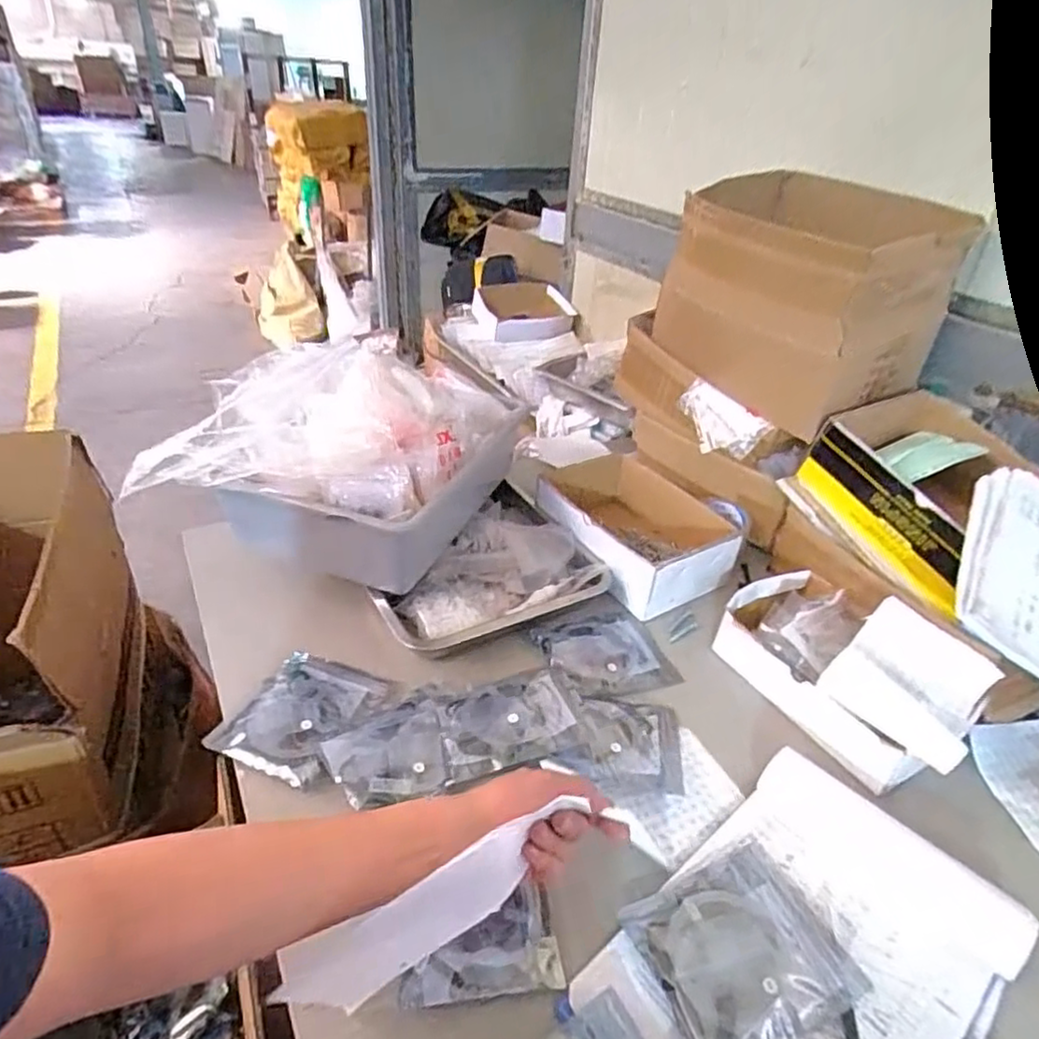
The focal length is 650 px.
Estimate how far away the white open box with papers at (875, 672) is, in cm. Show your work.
Edge pixels: (728, 600), (965, 759)
Real size ~ 31.5 cm
Size in pixels = sqrt((965 - 728)**2 + (759 - 600)**2) = 285 px
Distance = focal length * real size / size in pixels = 650 * 31.5 / 285 = 71.8 cm
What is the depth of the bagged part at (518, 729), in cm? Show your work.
Edge pixels: (442, 743), (578, 702)
Real size ~ 14.6 cm
Size in pixels = sqrt((578 - 442)**2 + (743 - 702)**2) = 142 px
Distance = focal length * real size / size in pixels = 650 * 14.6 / 142 = 66.8 cm
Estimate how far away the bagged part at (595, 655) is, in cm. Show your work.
Edge pixels: (527, 635), (682, 680)
Real size ~ 19.3 cm
Size in pixels = sqrt((682 - 527)**2 + (680 - 635)**2) = 161 px
Distance = focal length * real size / size in pixels = 650 * 19.3 / 161 = 77.9 cm
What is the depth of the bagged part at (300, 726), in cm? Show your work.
Edge pixels: (204, 745), (403, 690)
Real size ~ 21.5 cm
Size in pixels = sqrt((403 - 204)**2 + (745 - 690)**2) = 206 px
Distance = focal length * real size / size in pixels = 650 * 21.5 / 206 = 67.8 cm
